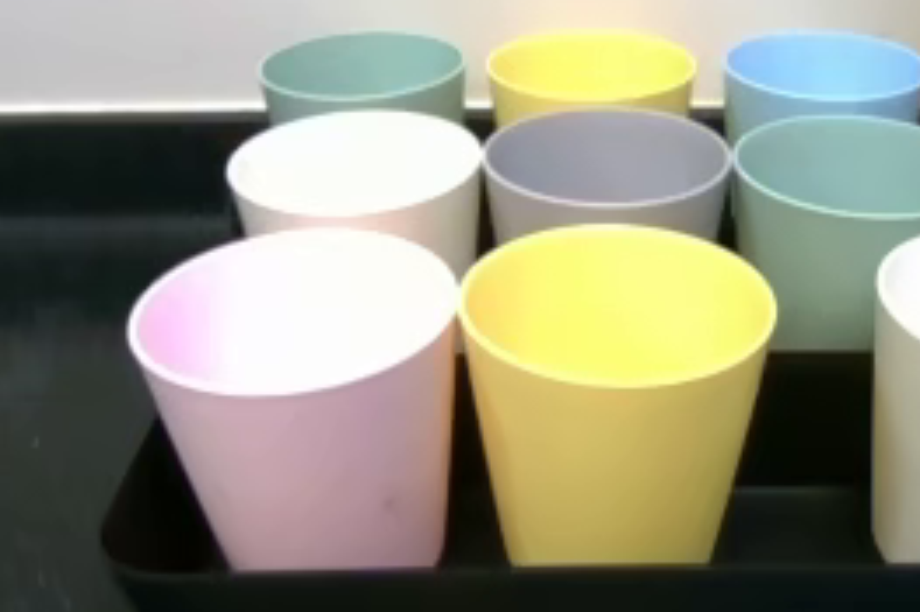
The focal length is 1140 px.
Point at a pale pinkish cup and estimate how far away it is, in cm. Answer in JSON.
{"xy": [292, 330], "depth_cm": 29.4}
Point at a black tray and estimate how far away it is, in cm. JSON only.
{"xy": [795, 606], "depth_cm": 26.7}
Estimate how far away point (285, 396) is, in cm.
23.3
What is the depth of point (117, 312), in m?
0.436
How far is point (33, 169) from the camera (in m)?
0.492
